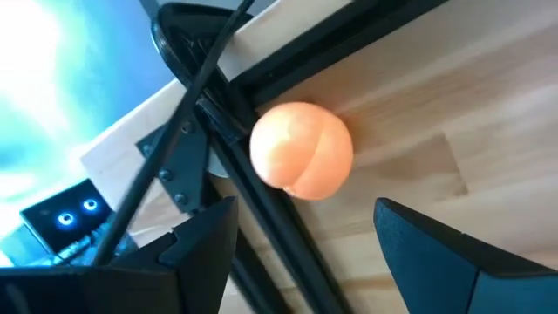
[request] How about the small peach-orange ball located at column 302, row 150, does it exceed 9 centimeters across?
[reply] no
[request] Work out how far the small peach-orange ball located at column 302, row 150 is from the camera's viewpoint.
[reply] I'd estimate 0.135 meters.
